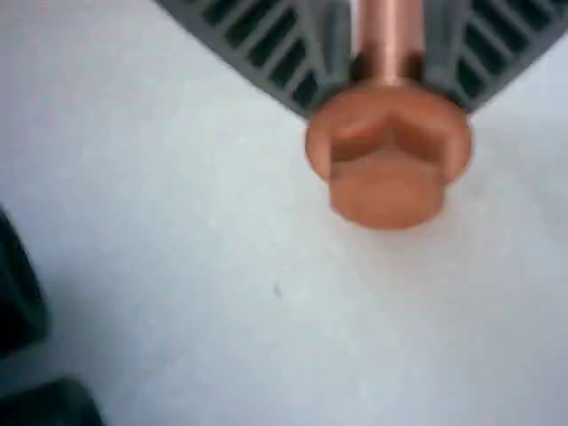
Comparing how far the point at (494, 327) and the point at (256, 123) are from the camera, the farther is the point at (494, 327).
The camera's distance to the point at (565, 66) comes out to 11.7 cm.
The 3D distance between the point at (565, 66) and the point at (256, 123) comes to 9.2 cm.
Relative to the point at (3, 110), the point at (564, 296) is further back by 3.9 cm.
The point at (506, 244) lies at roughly 15.0 cm from the camera.
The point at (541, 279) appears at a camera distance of 15.8 cm.
